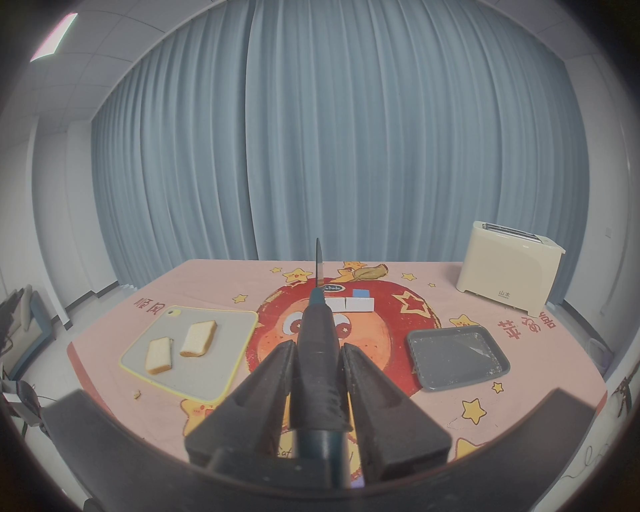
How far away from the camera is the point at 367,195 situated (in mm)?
916

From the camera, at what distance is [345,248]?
1.061 m

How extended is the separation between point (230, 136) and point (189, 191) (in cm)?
56.6

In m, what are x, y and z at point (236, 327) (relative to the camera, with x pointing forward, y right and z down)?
(0.297, -0.157, 0.136)

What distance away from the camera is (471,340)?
21.4cm

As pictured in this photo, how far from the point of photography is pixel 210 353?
0.767ft

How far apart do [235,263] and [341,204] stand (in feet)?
2.145

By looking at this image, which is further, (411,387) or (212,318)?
(212,318)

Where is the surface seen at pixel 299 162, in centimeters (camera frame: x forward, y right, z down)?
(93.9, -11.5, -54.7)

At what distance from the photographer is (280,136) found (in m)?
0.848

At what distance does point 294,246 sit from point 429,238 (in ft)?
2.814

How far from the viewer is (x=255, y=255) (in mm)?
1171

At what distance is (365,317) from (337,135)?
0.928 m

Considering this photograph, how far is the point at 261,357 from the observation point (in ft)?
0.782

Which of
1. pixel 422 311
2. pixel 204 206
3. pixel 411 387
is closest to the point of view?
pixel 411 387

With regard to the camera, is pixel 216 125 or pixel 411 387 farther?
pixel 216 125

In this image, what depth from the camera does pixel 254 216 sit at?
1026 mm

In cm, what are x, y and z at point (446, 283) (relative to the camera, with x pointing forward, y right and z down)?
(39.0, 33.3, 7.2)

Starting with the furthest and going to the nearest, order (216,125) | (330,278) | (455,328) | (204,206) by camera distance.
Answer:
1. (204,206)
2. (216,125)
3. (330,278)
4. (455,328)

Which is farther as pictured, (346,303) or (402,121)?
(402,121)

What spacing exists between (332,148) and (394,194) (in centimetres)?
42.9

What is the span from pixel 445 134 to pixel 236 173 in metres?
1.255

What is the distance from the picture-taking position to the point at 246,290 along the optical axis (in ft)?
1.383
